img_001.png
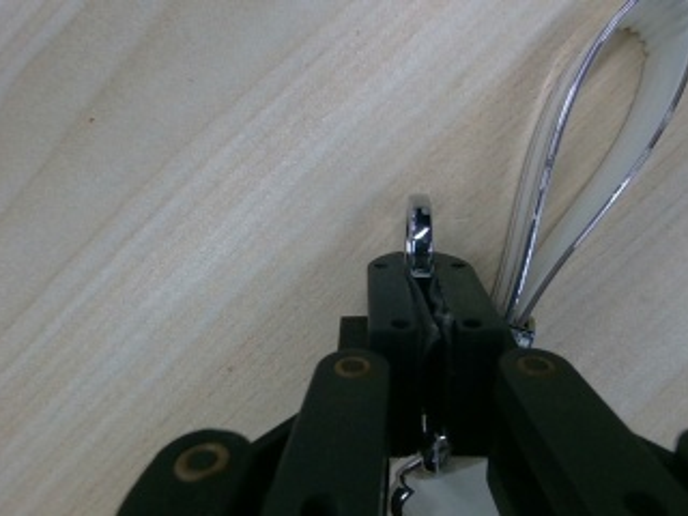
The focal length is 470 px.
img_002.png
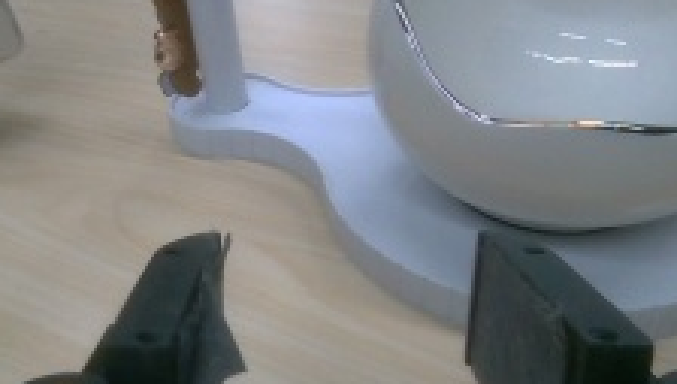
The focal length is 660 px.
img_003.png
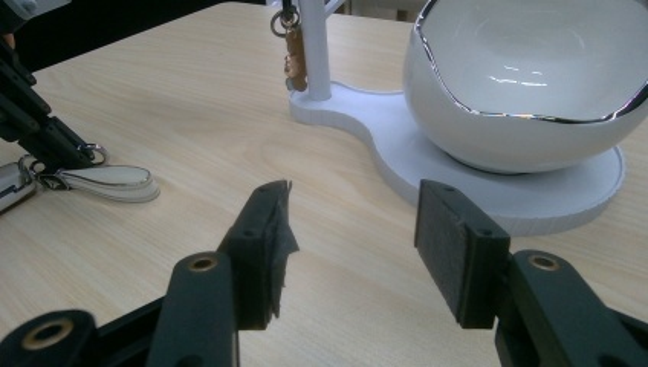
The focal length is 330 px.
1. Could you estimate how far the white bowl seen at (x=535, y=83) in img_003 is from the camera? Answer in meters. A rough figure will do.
0.22
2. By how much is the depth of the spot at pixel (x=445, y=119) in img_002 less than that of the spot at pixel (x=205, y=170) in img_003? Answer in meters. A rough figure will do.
0.06
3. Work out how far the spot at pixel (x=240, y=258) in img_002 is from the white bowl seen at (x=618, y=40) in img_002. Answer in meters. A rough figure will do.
0.16
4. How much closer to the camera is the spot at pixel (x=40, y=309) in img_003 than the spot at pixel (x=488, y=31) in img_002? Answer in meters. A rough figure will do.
0.07
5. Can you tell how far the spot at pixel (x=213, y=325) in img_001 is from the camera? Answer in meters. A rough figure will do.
0.12
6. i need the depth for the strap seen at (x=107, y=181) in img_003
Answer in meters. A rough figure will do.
0.24
